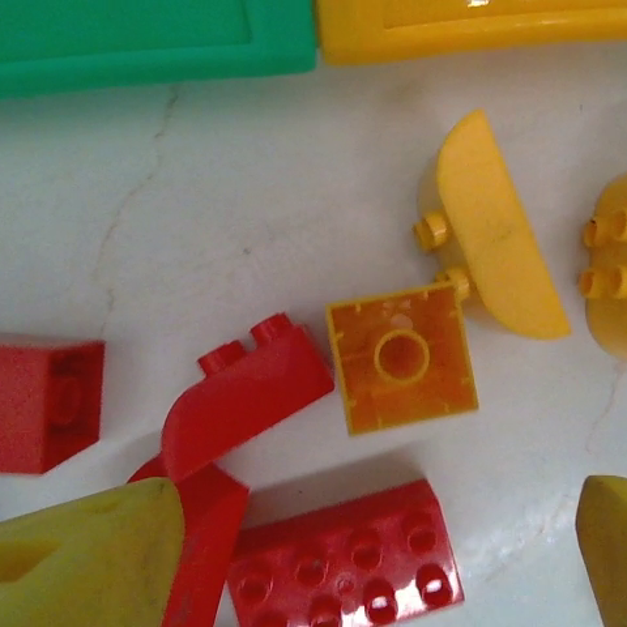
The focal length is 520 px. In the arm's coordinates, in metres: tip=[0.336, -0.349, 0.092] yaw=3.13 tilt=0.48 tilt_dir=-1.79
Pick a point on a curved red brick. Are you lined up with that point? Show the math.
Curved red brick: at (246, 392)
Spot straight below the gripper: (355, 427)
Gap right in the image ≈ -0.029 m
Gap up in the image ≈ 0.017 m
Image right, in the arm's axes = (cos(yaw), sin(yaw)) = (cos(3.13), sin(3.13)) = (-1.000, 0.012)
Image up, in the arm's axes = (-sin(yaw), cos(yaw)) = (-0.012, -1.000)
Move = gap right * image right + gap up * image up = -0.029 * (-1.000, 0.012) + 0.017 * (-0.012, -1.000) = (0.029, -0.017) m
Target = tip + move = (0.336, -0.349) + (0.029, -0.017) = (0.365, -0.366) m
Distance to move = sqrt(0.029^2 + (-0.017)^2) = 0.034 m
Lined up (within 0.02 m)? 0.034 >= 0.02, so no
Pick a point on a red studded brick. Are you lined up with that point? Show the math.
Red studded brick: at (338, 561)
Spot straight below the gripper: (355, 427)
Gap right in the image ≈ -0.007 m
Gap up in the image ≈ -0.033 m
Image right, in the arm's axes = (cos(yaw), sin(yaw)) = (cos(3.13), sin(3.13)) = (-1.000, 0.012)
Image up, in the arm's axes = (-sin(yaw), cos(yaw)) = (-0.012, -1.000)
Move = gap right * image right + gap up * image up = -0.007 * (-1.000, 0.012) + (-0.033) * (-0.012, -1.000) = (0.007, 0.033) m
Target = tip + move = (0.336, -0.349) + (0.007, 0.033) = (0.343, -0.316) m
Distance to move = sqrt(0.007^2 + 0.033^2) = 0.034 m
Lined up (within 0.02 m)? 0.034 >= 0.02, so no
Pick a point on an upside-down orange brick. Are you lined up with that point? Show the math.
Upside-down orange brick: at (402, 358)
Spot straight below the gripper: (355, 427)
Gap right in the image ≈ 0.009 m
Gap up in the image ≈ 0.024 m
Image right, in the arm's axes = (cos(yaw), sin(yaw)) = (cos(3.13), sin(3.13)) = (-1.000, 0.012)
Image up, in the arm's axes = (-sin(yaw), cos(yaw)) = (-0.012, -1.000)
Move = gap right * image right + gap up * image up = 0.009 * (-1.000, 0.012) + 0.024 * (-0.012, -1.000) = (-0.009, -0.024) m
Target = tip + move = (0.336, -0.349) + (-0.009, -0.024) = (0.327, -0.373) m
Distance to move = sqrt((-0.009)^2 + (-0.024)^2) = 0.026 m
Lined up (within 0.02 m)? 0.026 >= 0.02, so no
